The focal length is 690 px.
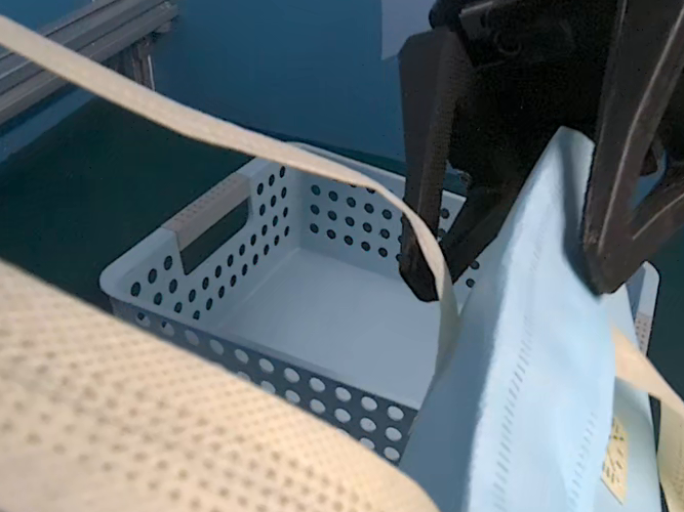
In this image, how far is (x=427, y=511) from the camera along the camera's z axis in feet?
0.292

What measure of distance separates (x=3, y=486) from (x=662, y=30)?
0.522ft

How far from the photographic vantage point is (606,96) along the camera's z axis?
0.532 ft

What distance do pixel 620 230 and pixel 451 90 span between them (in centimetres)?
7.8

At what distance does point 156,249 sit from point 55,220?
0.167 meters

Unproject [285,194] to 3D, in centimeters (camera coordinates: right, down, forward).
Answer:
(-3.5, -4.0, 54.3)

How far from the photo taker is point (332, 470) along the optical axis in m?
0.082

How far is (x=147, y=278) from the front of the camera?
1.378ft

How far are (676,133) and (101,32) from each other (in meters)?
0.608

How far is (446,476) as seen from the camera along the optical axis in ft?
0.352

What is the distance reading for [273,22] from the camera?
756 mm

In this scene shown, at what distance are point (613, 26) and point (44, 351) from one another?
6.03 inches

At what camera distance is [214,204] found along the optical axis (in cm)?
45.7

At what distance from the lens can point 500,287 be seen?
13.2 centimetres

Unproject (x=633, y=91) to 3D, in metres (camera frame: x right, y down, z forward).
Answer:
(0.070, -0.037, 0.158)

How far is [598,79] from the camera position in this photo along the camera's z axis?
0.649 feet

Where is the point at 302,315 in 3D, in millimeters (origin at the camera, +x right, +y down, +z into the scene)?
(-23, 42, 495)
